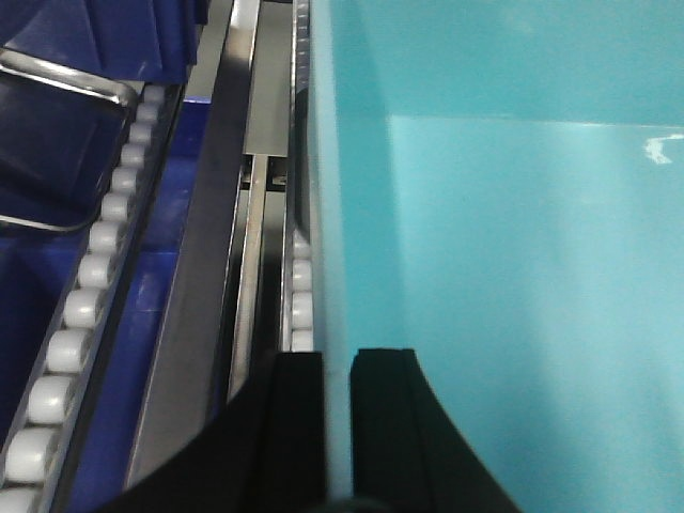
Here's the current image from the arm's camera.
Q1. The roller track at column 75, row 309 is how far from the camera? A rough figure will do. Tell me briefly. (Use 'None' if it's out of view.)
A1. Roughly 0.40 metres.

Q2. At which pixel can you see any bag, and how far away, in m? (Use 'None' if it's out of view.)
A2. None

